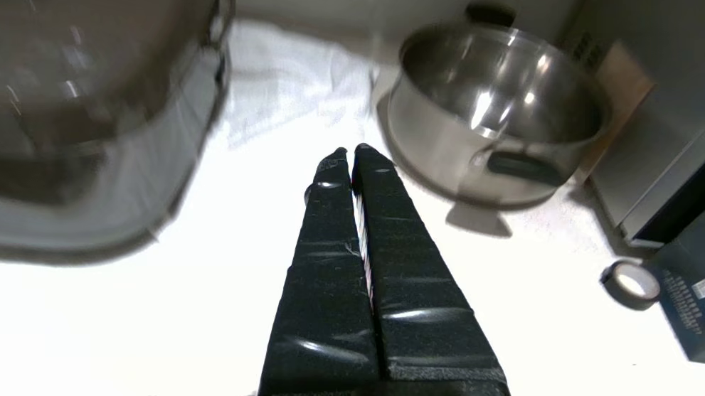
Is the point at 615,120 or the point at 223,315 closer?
the point at 223,315

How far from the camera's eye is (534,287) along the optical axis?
48.5 cm

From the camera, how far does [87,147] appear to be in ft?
0.960

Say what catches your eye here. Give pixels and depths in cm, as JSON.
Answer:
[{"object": "steel pan", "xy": [496, 102], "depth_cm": 62.0}, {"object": "rice cooker", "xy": [40, 102], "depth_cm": 26.4}]

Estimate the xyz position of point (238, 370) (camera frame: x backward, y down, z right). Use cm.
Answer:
(-37.1, 14.0, -9.4)

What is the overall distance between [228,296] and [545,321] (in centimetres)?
30.5

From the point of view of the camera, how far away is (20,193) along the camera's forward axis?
302mm

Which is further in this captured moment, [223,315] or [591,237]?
[591,237]

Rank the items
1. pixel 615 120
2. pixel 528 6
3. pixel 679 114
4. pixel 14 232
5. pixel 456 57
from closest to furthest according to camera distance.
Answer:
pixel 14 232, pixel 679 114, pixel 615 120, pixel 456 57, pixel 528 6

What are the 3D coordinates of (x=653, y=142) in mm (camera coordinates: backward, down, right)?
(-475, -56, 300)

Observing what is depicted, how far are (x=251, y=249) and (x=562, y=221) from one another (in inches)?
14.20

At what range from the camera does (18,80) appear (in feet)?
0.878

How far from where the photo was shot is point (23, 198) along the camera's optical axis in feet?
1.003

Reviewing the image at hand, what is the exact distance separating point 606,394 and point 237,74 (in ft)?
1.785

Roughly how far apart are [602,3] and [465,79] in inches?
7.69

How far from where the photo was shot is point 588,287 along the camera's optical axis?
1.626 feet

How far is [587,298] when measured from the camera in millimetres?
486

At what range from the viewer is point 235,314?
39.9 centimetres
